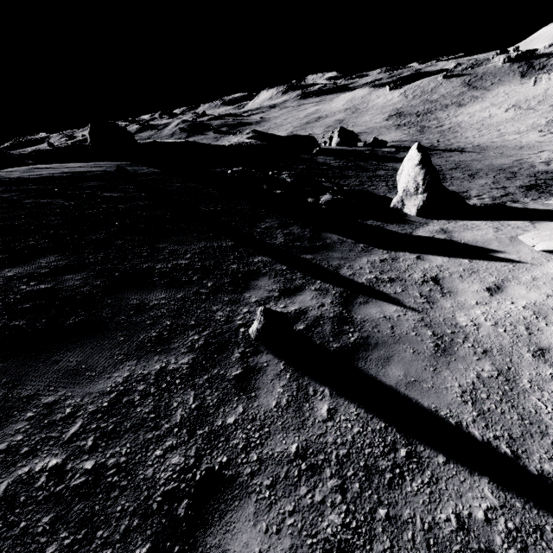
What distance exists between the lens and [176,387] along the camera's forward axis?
336 centimetres

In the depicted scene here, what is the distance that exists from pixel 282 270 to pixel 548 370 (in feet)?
15.2

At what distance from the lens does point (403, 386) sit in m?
3.55

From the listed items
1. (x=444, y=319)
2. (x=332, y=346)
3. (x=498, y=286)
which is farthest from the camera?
(x=498, y=286)

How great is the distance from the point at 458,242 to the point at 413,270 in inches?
97.6

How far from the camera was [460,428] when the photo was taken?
3072 mm

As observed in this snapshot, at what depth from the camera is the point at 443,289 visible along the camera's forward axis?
19.1 feet

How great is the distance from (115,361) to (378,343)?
371cm

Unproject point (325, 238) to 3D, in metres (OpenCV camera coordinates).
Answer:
(1.50, -1.18, 8.49)

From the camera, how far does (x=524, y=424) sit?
3.12 meters

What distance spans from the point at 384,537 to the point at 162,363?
293 centimetres

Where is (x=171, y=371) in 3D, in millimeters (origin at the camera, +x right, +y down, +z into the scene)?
(-1348, 1226, 3551)

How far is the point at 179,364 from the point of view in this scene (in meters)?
3.68

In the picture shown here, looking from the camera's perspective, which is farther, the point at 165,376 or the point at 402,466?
the point at 165,376

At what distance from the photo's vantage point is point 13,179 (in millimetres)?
9844

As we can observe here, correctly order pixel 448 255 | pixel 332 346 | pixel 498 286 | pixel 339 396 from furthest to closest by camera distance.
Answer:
1. pixel 448 255
2. pixel 498 286
3. pixel 332 346
4. pixel 339 396

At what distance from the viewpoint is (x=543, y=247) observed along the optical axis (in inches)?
268

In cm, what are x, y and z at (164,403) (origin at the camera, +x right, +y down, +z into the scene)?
(-128, 145, 316)

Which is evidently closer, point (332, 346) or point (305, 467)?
point (305, 467)

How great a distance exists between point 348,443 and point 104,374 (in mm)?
2965

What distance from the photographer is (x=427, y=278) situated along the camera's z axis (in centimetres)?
630

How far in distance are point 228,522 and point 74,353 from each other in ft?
9.16

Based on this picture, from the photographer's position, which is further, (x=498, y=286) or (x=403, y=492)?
(x=498, y=286)
